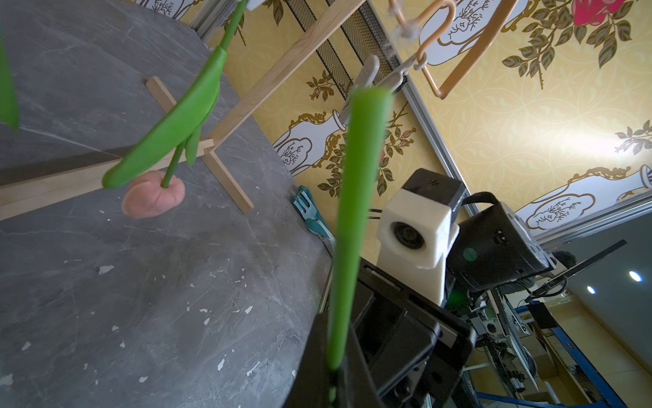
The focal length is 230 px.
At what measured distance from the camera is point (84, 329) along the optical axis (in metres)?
0.210

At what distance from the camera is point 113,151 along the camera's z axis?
0.303m

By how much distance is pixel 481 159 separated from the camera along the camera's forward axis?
0.649 meters

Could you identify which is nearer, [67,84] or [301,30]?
[67,84]

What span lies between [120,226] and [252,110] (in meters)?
0.233

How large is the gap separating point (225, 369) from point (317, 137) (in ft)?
1.912

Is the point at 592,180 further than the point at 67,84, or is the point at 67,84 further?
the point at 592,180

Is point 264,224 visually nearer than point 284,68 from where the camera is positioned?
No

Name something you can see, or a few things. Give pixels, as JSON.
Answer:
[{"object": "pink tulip", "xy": [154, 198]}]

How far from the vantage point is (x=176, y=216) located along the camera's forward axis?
13.18 inches

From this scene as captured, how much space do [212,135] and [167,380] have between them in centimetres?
33.2

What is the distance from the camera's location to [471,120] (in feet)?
2.047

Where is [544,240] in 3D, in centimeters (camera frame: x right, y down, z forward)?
(63.5, 11.7, 66.5)

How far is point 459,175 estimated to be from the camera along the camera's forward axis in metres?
0.638

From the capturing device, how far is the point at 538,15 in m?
0.528

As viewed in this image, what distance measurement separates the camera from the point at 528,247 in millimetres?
174

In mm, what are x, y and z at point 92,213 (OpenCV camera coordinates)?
(-265, 16, 256)

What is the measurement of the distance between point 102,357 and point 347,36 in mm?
696
